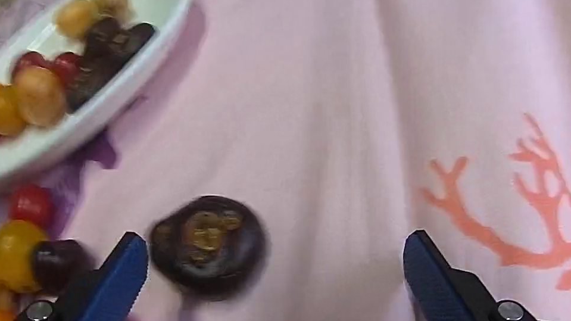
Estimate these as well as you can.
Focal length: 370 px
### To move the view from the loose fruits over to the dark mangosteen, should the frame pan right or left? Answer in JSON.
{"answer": "right"}

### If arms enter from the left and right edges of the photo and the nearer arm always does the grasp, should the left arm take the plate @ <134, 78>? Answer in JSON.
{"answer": "yes"}

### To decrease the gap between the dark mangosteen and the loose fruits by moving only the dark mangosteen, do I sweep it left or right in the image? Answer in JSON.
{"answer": "left"}

